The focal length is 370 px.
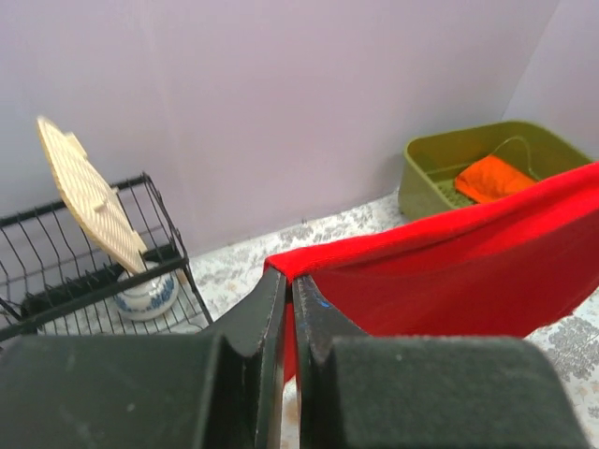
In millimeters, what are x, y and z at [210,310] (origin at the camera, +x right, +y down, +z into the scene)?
(-158, 159, 709)

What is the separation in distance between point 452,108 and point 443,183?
0.612 ft

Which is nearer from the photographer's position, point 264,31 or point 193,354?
point 193,354

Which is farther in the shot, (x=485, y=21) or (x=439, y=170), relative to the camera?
(x=439, y=170)

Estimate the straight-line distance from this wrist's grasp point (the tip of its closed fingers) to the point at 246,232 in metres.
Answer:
0.708

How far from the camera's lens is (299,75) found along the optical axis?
0.639m

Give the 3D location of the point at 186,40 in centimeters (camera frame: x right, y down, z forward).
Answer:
(-15.3, -27.2, 52.9)

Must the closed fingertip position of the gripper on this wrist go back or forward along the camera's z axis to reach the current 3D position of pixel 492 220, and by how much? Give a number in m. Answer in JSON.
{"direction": "forward", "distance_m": 0.035}

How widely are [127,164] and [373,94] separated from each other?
1.586ft

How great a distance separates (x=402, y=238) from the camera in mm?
156

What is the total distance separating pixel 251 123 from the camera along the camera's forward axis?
0.664 m

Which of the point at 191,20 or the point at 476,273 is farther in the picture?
the point at 191,20

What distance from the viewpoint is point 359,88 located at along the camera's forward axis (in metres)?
0.708

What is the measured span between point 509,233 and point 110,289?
0.430m

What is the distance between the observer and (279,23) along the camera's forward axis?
567mm

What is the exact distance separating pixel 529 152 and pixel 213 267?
807 millimetres

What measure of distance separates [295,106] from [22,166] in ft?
1.484

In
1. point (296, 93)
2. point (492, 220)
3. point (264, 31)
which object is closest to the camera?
point (492, 220)

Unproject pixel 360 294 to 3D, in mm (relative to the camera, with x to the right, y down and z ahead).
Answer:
(31, 30, 165)

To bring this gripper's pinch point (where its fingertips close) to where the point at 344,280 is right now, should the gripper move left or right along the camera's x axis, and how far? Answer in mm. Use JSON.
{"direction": "right", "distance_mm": 23}

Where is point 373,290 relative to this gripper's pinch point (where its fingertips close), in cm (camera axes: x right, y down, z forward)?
(3.9, 1.1, 2.0)

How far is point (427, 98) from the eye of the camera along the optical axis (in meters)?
0.797

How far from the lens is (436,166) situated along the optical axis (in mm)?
907

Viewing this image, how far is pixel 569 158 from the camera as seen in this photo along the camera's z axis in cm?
81.3

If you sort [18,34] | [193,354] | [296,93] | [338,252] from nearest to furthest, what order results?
[193,354] < [338,252] < [18,34] < [296,93]

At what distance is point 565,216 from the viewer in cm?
20.2

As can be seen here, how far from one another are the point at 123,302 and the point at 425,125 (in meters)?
0.745
